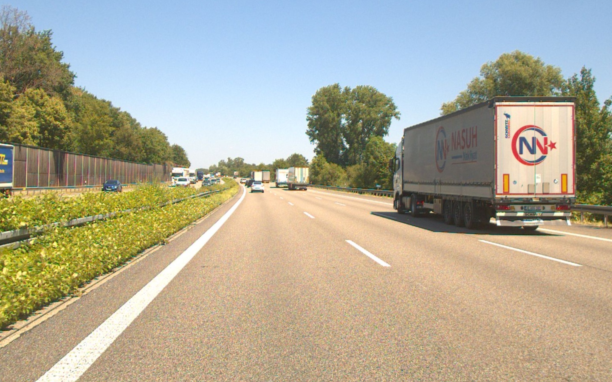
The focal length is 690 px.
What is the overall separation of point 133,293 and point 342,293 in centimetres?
292

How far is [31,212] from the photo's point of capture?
11.9 metres

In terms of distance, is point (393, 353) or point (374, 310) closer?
point (393, 353)

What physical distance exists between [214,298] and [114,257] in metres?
3.58

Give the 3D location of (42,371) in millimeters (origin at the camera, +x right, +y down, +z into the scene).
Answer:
(-2109, 1376, 5447)

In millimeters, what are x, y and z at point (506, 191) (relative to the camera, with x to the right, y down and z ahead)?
(5888, 8, 20344)

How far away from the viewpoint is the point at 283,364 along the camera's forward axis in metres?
5.88

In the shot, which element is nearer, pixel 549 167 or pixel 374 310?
pixel 374 310

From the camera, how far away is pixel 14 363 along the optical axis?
5.65 meters

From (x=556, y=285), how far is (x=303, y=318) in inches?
188

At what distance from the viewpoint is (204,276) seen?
36.9 ft

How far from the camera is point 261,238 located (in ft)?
63.0

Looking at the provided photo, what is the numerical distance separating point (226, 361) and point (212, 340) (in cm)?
93

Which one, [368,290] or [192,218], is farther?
[192,218]

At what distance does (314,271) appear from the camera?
12.2m

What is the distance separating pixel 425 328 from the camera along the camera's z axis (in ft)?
24.3

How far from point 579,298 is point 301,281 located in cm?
402

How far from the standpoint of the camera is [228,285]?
10253mm

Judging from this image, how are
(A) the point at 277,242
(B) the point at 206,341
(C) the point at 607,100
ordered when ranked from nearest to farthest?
(B) the point at 206,341, (A) the point at 277,242, (C) the point at 607,100

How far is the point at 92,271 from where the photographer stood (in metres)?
10.6

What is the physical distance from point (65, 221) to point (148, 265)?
5.56ft

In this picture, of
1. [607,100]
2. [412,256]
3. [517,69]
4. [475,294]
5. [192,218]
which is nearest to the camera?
[475,294]

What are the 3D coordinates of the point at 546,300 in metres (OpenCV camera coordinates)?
(3.22, 1.39, 9.32)
